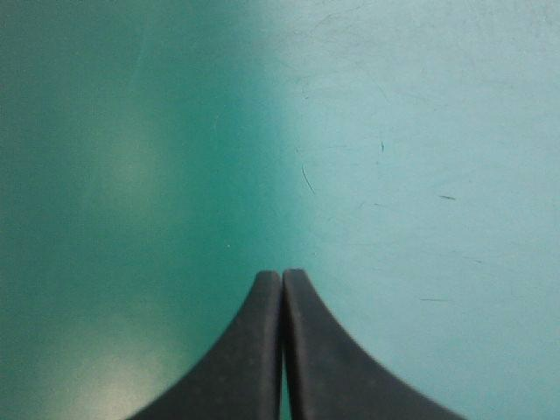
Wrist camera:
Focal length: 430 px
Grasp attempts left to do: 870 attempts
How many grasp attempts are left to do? There are 870 grasp attempts left to do.
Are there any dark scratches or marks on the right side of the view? Yes, there are several small dark marks there.
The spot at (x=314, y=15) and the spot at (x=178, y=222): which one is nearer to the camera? spot at (x=178, y=222)
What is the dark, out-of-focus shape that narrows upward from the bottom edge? It looks like the tip of the gripper that carries the camera.
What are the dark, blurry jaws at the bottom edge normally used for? They are normally used for gripping and holding things.
